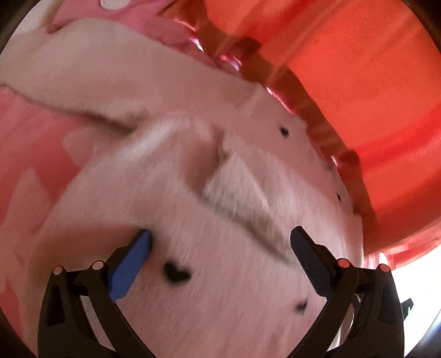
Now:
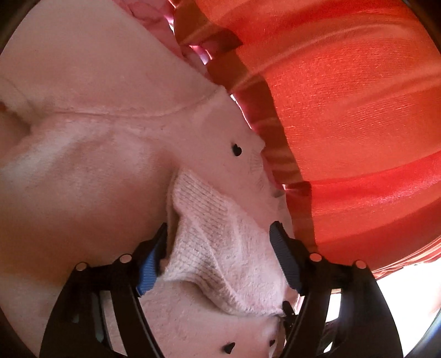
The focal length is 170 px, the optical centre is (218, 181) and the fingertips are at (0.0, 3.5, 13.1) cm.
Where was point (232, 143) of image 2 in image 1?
[279, 127]
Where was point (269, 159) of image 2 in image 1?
[314, 136]
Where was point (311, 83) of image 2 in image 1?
[325, 59]
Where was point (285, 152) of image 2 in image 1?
[326, 126]
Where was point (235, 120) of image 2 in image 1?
[276, 108]
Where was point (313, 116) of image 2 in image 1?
[336, 87]
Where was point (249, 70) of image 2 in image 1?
[274, 64]
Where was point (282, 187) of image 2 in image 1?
[331, 159]
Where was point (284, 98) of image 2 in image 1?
[309, 79]
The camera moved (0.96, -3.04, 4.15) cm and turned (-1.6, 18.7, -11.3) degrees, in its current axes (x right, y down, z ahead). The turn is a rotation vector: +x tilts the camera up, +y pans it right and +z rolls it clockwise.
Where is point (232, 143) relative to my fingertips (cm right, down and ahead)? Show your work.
Same point in image 1: (279, 127)
Lens distortion: too large to triangulate
Depth by eye: about 21.8 cm
Right of the camera: about 1.7 cm
Down from the camera: about -5.0 cm
From the fingertips = (right, down, depth) - fingertips = (1.7, -5.0, 21.8) - (0.0, 3.5, 13.1) = (1.7, -8.5, 8.7) cm
Between the fingers? no
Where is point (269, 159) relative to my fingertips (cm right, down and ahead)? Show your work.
Same point in image 1: (314, 136)
Lens distortion: too large to triangulate
Depth by eye: about 31.3 cm
Right of the camera: about 9.6 cm
Down from the camera: about -4.2 cm
From the fingertips = (right, down, depth) - fingertips = (9.6, -4.2, 31.3) - (0.0, 3.5, 13.1) = (9.6, -7.7, 18.2) cm
Between the fingers? no
